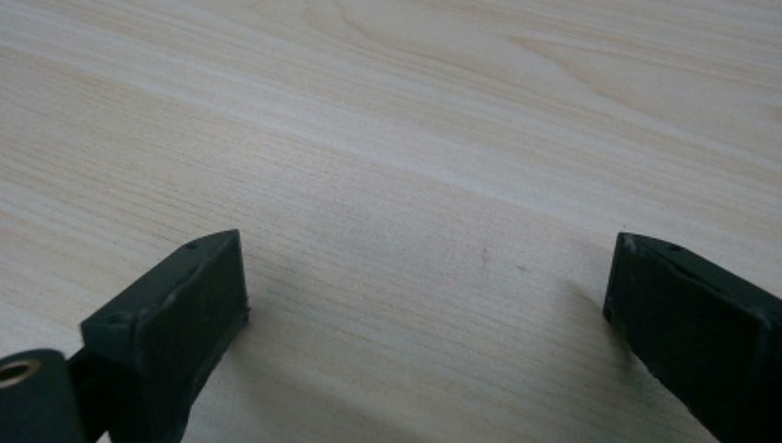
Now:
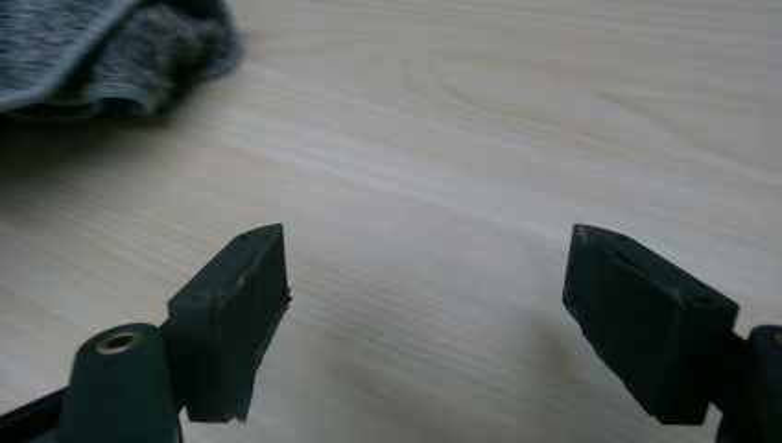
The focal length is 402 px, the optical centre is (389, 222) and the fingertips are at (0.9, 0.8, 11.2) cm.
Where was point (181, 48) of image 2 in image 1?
out of view
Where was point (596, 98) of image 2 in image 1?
[504, 41]
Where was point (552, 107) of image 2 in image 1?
[458, 48]
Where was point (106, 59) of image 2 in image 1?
out of view
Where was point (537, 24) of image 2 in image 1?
out of view
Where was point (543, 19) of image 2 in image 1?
out of view
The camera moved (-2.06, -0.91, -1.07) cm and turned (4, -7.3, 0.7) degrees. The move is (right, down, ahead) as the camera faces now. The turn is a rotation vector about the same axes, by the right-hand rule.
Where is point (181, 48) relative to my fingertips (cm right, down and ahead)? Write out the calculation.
In image 1: out of view, so can't triangulate
Estimated depth ≈ 16.9 cm
Right of the camera = (x − centre x) × depth ÷ focal length = (181 − 389) × 16.9 ÷ 402 = -8.7 cm
Down from the camera = (y − centre y) × depth ÷ focal length = (48 − 222) × 16.9 ÷ 402 = -7.3 cm
Offset = (right, down, depth) − fingertips = (-8.7, -7.3, 16.9) − (0.9, 0.8, 11.2) = (-9.6, -8.1, 5.7) cm
Would closing now pinch that exact spot? no
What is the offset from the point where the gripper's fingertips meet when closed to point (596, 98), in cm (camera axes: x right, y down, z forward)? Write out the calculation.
In image 1: (504, 41)
Lens distortion: small
With the camera's turn undone = (504, 41) rotated by (-4, 7.3, -0.7) degrees = (555, 65)
Shift in x = 555 − 596 = -41 px
Pixels from centre = 555 − 389 = 166 px
Depth = (focal length × move right − pixels from centre × move ahead) ÷ shift = (402 × (-2.06) − 166 × (-1.07)) ÷ (-41) = (-828.12 − (-177.62)) ÷ (-41) = -650.5 ÷ (-41) = 15.9 cm
Right of the camera = (x − centre x) × depth ÷ focal length = (596 − 389) × 15.9 ÷ 402 = 8.2 cm
Down from the camera = (y − centre y) × depth ÷ focal length = (98 − 222) × 15.9 ÷ 402 = -4.9 cm
Offset = (right, down, depth) − fingertips = (8.2, -4.9, 15.9) − (0.9, 0.8, 11.2) = (7.3, -5.7, 4.7) cm
Would closing now pinch that exact spot? no
